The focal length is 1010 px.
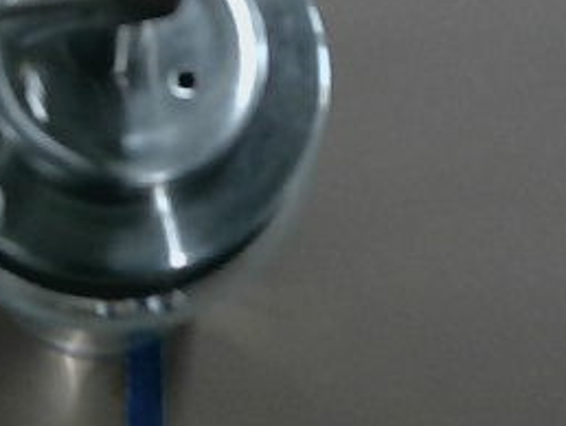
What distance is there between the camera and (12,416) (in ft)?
0.889

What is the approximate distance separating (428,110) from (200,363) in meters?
0.101

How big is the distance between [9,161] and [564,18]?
22.2 centimetres

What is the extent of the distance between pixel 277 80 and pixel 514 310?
0.170 metres

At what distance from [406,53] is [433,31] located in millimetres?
12

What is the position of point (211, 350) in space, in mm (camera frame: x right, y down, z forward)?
(-20, 37, 284)

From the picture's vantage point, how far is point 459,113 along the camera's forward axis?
309mm

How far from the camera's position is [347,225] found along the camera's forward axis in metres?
0.297

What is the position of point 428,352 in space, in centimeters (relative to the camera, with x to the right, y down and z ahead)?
(4.1, 3.9, 29.7)

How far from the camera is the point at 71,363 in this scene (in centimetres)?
27.6

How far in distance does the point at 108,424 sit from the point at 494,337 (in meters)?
0.112

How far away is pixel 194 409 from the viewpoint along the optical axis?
0.922 feet

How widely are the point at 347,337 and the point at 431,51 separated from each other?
0.294 feet

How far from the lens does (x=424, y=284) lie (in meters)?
0.299

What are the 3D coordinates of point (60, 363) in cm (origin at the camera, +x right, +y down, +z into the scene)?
(-6.0, 4.0, 27.5)

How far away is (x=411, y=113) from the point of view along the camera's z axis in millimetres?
306

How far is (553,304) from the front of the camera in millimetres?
307

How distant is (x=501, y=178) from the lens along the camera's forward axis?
1.014ft
